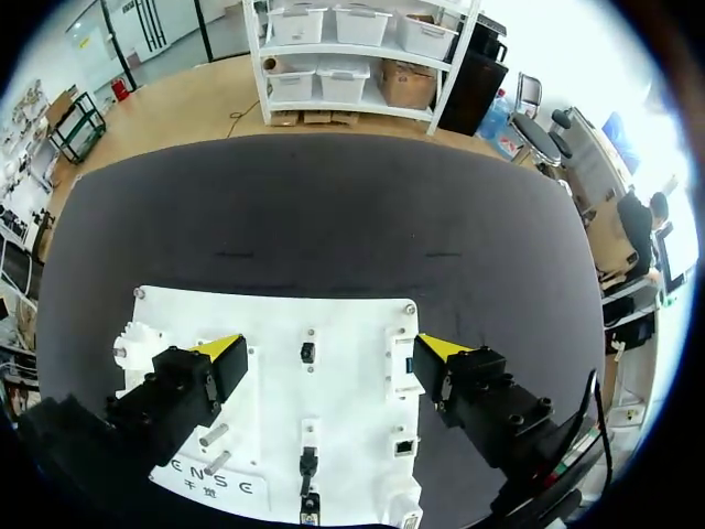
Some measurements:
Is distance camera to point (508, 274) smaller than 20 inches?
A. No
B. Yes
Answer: B
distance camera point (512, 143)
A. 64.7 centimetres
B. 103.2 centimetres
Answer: B
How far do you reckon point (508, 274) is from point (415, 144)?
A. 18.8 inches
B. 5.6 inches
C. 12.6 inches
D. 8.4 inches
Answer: D
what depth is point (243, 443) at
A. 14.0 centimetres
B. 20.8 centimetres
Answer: A
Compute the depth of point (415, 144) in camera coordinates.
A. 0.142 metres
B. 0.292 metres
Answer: B
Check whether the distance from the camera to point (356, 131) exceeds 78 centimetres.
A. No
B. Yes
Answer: B
